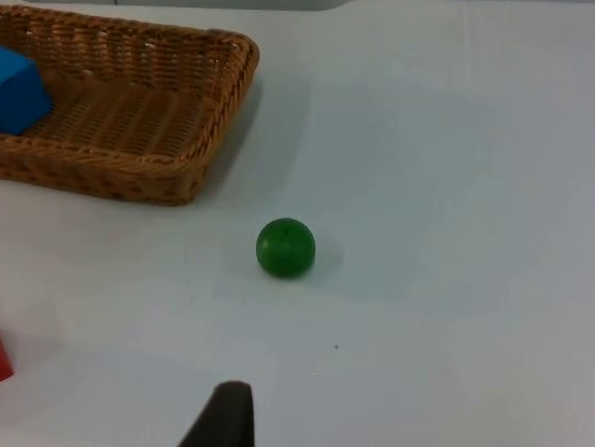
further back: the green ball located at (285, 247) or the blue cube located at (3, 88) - the blue cube
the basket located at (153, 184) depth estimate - 50.3 cm
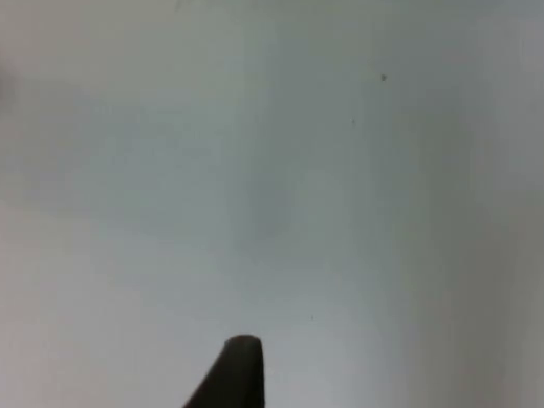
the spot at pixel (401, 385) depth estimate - 30.7 cm
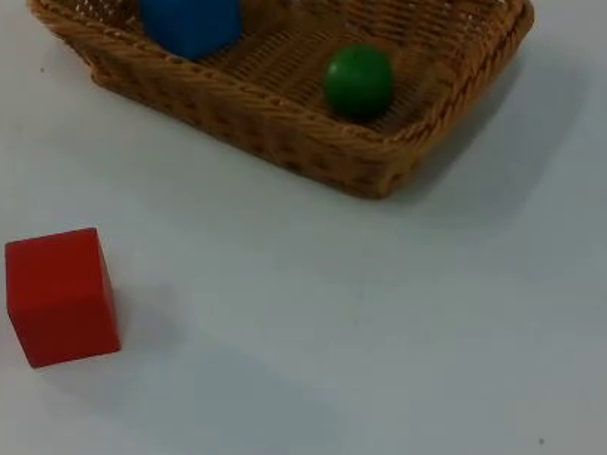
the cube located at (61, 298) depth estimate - 42.8 cm
